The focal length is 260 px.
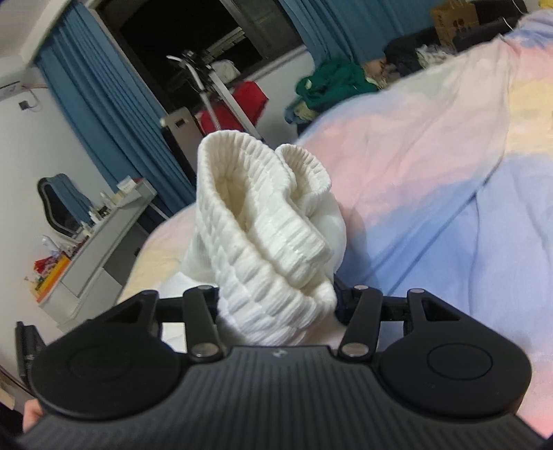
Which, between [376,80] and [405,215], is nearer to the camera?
[405,215]

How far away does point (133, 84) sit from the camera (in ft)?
4.831

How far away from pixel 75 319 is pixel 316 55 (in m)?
2.030

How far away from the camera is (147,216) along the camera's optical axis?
208.1cm

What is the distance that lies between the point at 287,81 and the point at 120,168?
5.020 ft

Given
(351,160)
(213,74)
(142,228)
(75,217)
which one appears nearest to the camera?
(351,160)

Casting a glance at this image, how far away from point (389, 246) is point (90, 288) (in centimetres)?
149.4

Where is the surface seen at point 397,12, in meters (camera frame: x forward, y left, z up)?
(1.063, -0.697, 1.243)

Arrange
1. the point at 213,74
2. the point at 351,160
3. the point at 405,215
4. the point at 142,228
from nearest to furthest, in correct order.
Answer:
1. the point at 405,215
2. the point at 351,160
3. the point at 213,74
4. the point at 142,228

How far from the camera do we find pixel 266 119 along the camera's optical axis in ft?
5.337

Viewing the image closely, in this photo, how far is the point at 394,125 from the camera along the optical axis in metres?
0.385

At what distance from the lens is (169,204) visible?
2030 mm

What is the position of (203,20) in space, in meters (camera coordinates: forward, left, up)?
(1.428, 0.592, 1.472)

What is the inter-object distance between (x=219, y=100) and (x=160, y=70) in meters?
0.997

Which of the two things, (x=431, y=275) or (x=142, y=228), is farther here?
(x=142, y=228)

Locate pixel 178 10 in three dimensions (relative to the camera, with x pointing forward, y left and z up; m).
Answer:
(1.358, 0.795, 1.585)

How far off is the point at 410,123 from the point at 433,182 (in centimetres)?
15.9

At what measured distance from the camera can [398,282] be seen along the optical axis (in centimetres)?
20.2

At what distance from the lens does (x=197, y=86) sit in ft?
3.611

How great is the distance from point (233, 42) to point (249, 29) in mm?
220

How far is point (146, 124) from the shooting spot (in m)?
1.662

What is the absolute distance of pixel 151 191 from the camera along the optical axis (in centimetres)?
185.8

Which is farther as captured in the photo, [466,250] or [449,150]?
[449,150]
